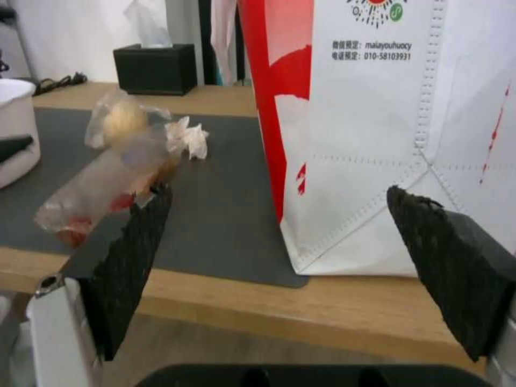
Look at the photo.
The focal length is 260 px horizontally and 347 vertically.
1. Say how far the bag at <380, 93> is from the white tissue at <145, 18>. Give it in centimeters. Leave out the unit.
75
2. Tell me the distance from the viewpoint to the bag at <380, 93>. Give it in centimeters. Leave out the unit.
21
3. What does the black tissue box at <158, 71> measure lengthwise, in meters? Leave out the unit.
0.23
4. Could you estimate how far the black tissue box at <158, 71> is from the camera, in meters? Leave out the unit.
0.75
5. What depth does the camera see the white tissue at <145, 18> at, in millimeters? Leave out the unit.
745
